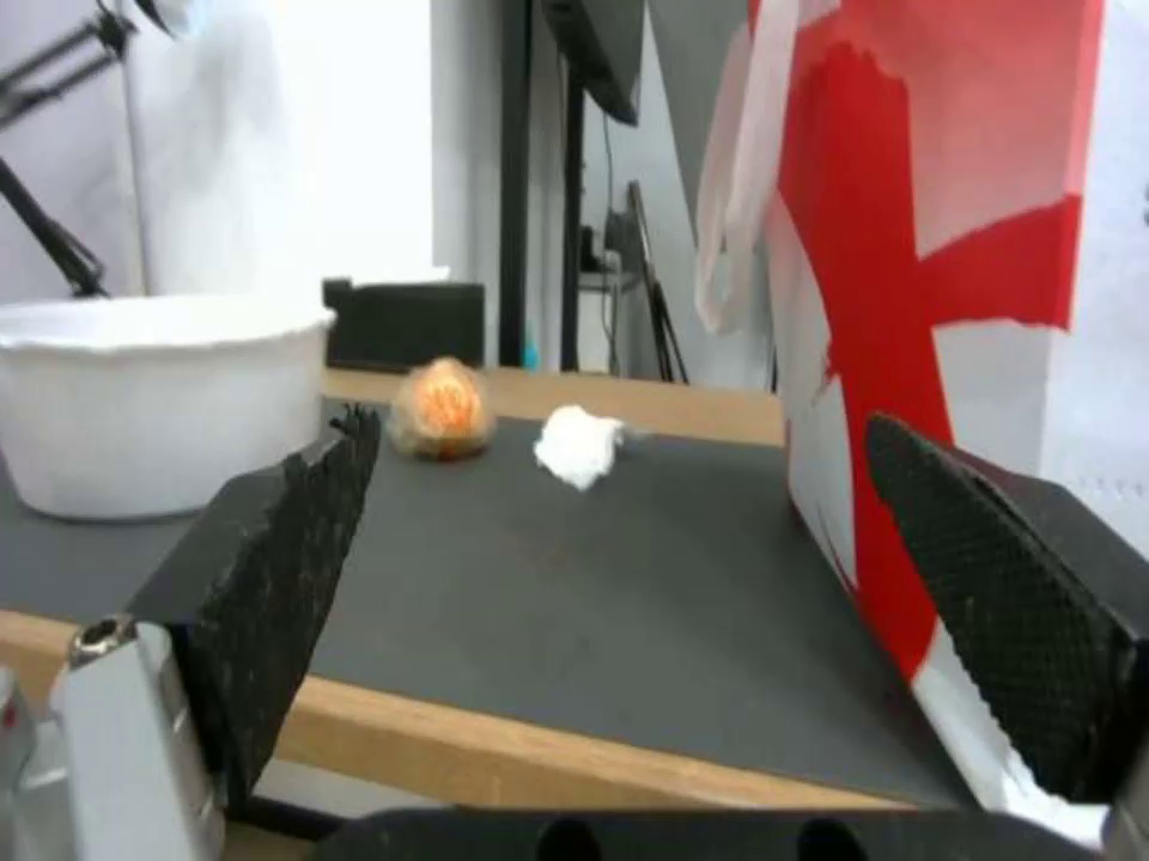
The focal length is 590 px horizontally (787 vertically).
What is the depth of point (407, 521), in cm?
39.6
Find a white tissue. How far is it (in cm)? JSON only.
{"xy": [576, 444], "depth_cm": 50.8}
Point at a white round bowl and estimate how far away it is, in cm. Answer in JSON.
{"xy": [138, 402], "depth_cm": 34.9}
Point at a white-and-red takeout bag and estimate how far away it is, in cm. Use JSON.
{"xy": [935, 159], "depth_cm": 19.9}
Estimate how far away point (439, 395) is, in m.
0.49
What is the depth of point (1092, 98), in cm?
17.0
